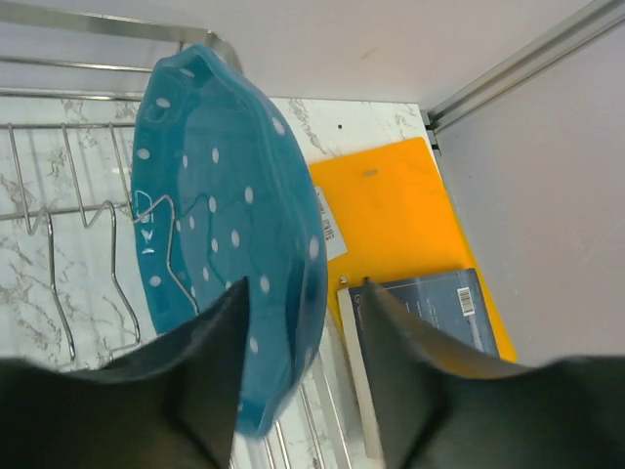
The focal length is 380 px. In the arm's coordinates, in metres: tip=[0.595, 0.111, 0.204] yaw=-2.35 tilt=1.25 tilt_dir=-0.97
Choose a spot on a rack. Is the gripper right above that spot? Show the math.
Rack: pixel (88, 188)
Where the gripper would land: (193, 328)
Error right in the image ≈ -0.089 m
Error up in the image ≈ 0.099 m
Image right, in the arm's axes = (cos(yaw), sin(yaw)) = (cos(-2.35), sin(-2.35)) = (-0.703, -0.711)
Image up, in the arm's axes = (-sin(yaw), cos(yaw)) = (0.711, -0.703)
Move = error right × image right + error up × image up = -0.089 × (-0.703, -0.711) + 0.099 × (0.711, -0.703) = (0.133, -0.006) m
New position = tip + move = (0.595, 0.111) + (0.133, -0.006) = (0.728, 0.105) m
Distance to move = √(0.133² + (-0.006)²) = 0.133 m
Lined up (within 0.02 m)? 0.133 ≥ 0.02, so no
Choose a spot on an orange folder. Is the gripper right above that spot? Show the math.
Orange folder: pixel (385, 194)
Where the gripper would land: (193, 328)
Error right in the image ≈ 0.197 m
Error up in the image ≈ 0.154 m
Image right, in the arm's axes = (cos(yaw), sin(yaw)) = (cos(-2.35), sin(-2.35)) = (-0.703, -0.711)
Image up, in the arm's axes = (-sin(yaw), cos(yaw)) = (0.711, -0.703)
Move = error right × image right + error up × image up = 0.197 × (-0.703, -0.711) + 0.154 × (0.711, -0.703) = (-0.029, -0.248) m
New position = tip + move = (0.595, 0.111) + (-0.029, -0.248) = (0.566, -0.137) m
Distance to move = √((-0.029)² + (-0.248)²) = 0.250 m
Lined up (within 0.02 m)? 0.250 ≥ 0.02, so no
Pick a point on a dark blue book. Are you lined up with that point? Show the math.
Dark blue book: pixel (447, 300)
Where the gripper would land: (193, 328)
Error right in the image ≈ 0.267 m
Error up in the image ≈ 0.039 m
Image right, in the arm's axes = (cos(yaw), sin(yaw)) = (cos(-2.35), sin(-2.35)) = (-0.703, -0.711)
Image up, in the arm's axes = (-sin(yaw), cos(yaw)) = (0.711, -0.703)
Move = error right × image right + error up × image up = 0.267 × (-0.703, -0.711) + 0.039 × (0.711, -0.703) = (-0.160, -0.217) m
New position = tip + move = (0.595, 0.111) + (-0.160, -0.217) = (0.435, -0.106) m
Distance to move = √((-0.160)² + (-0.217)²) = 0.270 m
Lined up (within 0.02 m)? 0.270 ≥ 0.02, so no
